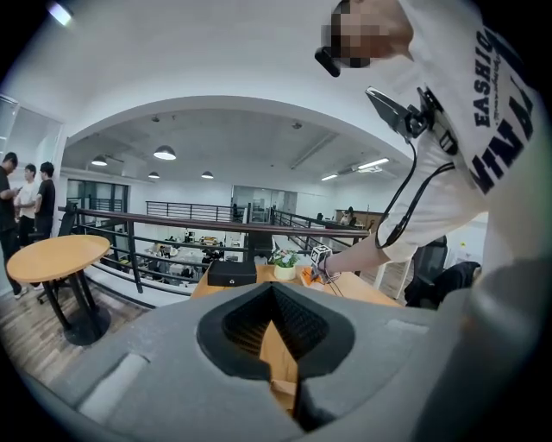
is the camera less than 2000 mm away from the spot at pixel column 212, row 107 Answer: yes
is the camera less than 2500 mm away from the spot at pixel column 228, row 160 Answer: no
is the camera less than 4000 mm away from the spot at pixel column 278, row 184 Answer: no
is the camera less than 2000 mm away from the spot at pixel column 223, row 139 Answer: no
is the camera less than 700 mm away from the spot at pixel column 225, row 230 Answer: no
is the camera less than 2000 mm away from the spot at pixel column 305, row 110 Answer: yes
